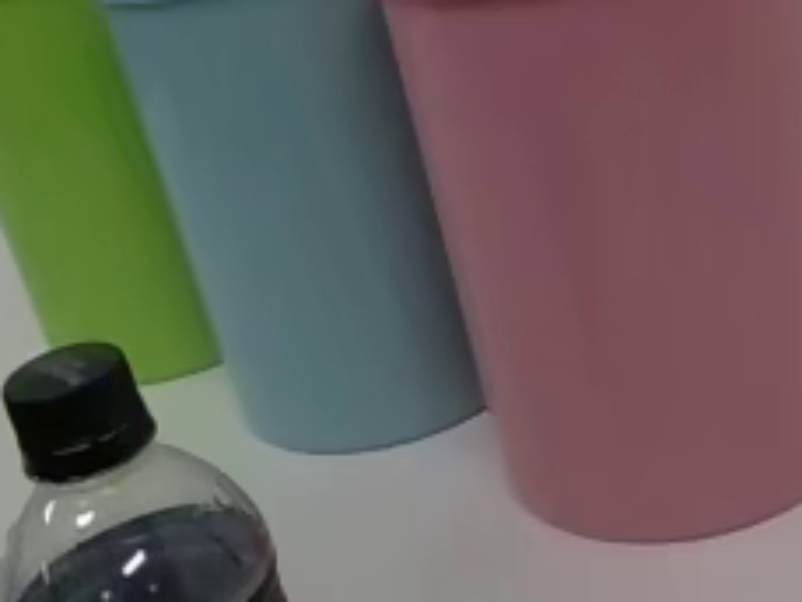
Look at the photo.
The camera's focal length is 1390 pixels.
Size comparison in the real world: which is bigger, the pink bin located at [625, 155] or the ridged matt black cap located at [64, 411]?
the pink bin

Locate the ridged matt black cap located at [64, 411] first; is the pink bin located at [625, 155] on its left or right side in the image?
right

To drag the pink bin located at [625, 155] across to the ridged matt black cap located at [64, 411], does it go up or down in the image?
down

